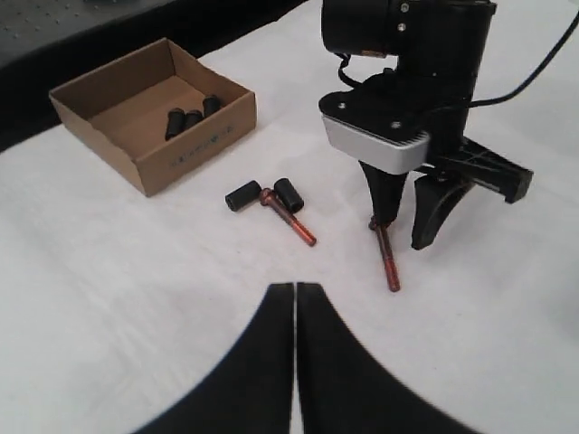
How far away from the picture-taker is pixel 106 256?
39.6 centimetres

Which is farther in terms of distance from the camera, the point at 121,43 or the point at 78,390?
the point at 121,43

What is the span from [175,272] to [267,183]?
0.423 feet

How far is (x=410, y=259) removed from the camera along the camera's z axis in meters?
0.406

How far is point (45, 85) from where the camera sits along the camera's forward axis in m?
0.497

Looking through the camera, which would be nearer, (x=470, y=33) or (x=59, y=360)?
(x=470, y=33)

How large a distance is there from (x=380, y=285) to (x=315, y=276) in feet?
0.187

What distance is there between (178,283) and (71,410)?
11.7 centimetres

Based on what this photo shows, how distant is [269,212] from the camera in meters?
0.433

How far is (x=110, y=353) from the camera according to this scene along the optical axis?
354 millimetres

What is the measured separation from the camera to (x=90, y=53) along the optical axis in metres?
0.518

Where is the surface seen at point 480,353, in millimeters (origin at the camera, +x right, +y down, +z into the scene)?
(151, 124, 357)

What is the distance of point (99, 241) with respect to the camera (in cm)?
40.5

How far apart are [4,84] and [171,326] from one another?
1.038 feet

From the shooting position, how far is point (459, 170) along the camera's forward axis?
285 mm

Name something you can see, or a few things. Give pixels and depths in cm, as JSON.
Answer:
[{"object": "cardboard box", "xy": [194, 149], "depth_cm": 44.5}]

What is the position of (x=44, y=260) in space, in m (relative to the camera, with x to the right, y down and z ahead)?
(-0.215, 0.056, 0.396)

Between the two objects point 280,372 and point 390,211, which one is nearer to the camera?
point 280,372
